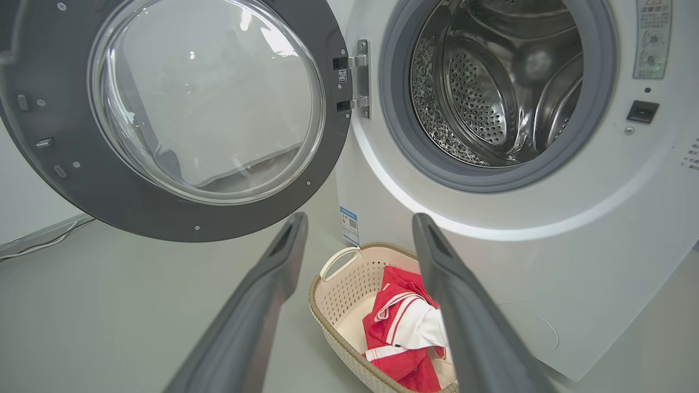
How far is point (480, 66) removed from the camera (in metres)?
0.72

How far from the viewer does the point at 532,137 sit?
659mm

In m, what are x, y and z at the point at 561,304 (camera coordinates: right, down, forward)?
(0.335, 0.147, 0.408)

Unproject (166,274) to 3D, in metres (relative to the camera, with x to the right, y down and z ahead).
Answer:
(-0.515, 0.178, 0.753)

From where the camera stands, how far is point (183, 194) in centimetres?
38.1

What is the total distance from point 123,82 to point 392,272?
0.53m

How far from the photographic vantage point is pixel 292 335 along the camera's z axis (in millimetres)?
592

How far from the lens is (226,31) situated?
330mm

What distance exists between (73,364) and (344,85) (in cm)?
80.3

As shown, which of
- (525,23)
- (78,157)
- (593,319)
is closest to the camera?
(78,157)

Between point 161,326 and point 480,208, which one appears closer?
point 480,208

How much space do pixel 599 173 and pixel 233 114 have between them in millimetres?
483

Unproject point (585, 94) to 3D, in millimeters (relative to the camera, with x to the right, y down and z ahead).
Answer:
(271, -134, 297)

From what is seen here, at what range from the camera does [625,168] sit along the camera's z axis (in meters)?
0.30

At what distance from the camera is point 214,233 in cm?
45.2

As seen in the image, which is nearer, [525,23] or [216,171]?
[216,171]

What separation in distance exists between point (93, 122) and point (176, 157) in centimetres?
9.2

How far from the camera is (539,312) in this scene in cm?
44.1

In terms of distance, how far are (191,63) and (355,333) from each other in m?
0.55

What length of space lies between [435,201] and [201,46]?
43.5 centimetres

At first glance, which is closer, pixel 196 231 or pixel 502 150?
pixel 196 231

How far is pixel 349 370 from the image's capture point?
0.52 meters

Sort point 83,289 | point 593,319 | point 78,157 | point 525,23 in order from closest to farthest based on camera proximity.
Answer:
point 78,157 → point 593,319 → point 525,23 → point 83,289
